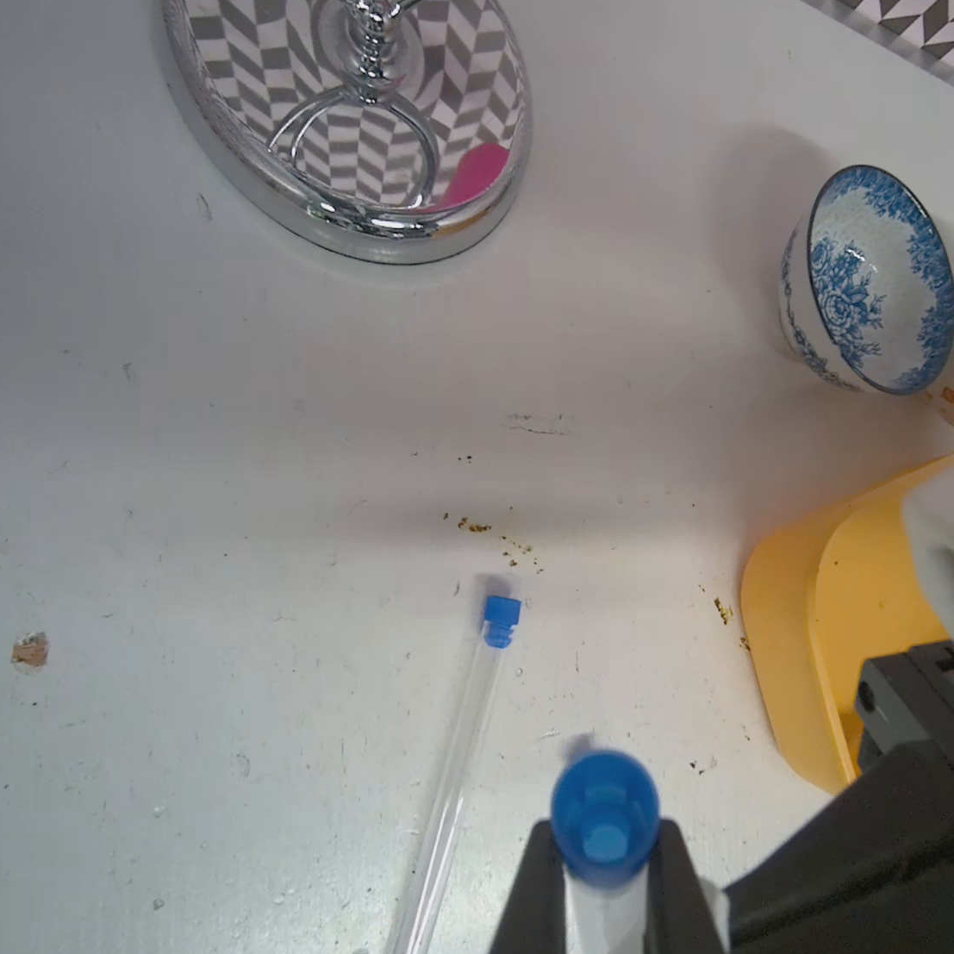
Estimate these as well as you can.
The blue cap seen at 604,802 is roughly 16 mm across.
Of the blue cap seen at 604,802 and the blue flowered bowl seen at 874,332, the more remote from the camera is the blue flowered bowl.
